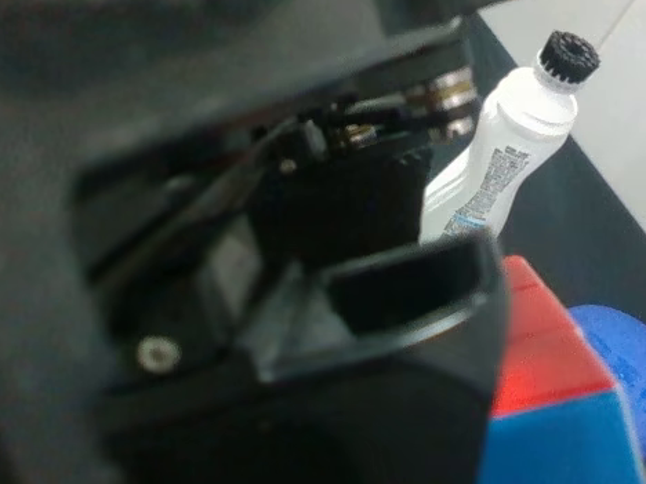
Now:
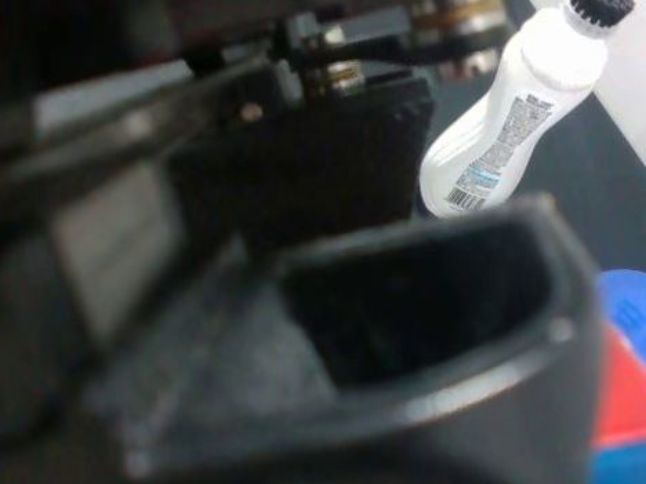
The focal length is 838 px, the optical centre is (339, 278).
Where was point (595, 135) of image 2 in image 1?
[576, 180]
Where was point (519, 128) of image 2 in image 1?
[500, 177]
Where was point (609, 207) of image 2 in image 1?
[591, 247]
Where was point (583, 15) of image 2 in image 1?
[552, 73]
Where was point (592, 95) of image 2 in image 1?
[572, 142]
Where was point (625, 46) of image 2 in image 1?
[600, 95]
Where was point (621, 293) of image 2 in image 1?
[588, 325]
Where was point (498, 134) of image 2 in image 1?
[481, 183]
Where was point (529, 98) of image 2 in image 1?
[507, 149]
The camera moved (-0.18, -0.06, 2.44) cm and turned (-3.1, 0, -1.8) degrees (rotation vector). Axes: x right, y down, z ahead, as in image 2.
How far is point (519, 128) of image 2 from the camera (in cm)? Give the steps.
Same point in image 1: (500, 177)
Lens distortion: small
Corrected for the turn = (500, 177) rotated by (3.1, 0, 1.8) degrees = (505, 136)
Parallax in x = 505 − 519 = -14 px
Pixels from centre = 505 − 339 = 166 px
Depth = (focal length × move right − pixels from centre × move ahead) ÷ parallax = (838 × (-0.18) − 166 × 2.44) ÷ (-14) = (-150.84 − 405.04) ÷ (-14) = -555.88 ÷ (-14) = 39.7 cm
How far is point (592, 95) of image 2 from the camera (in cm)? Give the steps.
Same point in image 1: (572, 142)
Lens distortion: small
Corrected for the turn = (572, 142) rotated by (3.1, 0, 1.8) degrees = (579, 103)
Parallax in x = 579 − 592 = -13 px
Pixels from centre = 579 − 339 = 240 px
Depth = (focal length × move right − pixels from centre × move ahead) ÷ parallax = (838 × (-0.18) − 240 × 2.44) ÷ (-13) = (-150.84 − 585.6) ÷ (-13) = -736.44 ÷ (-13) = 56.6 cm
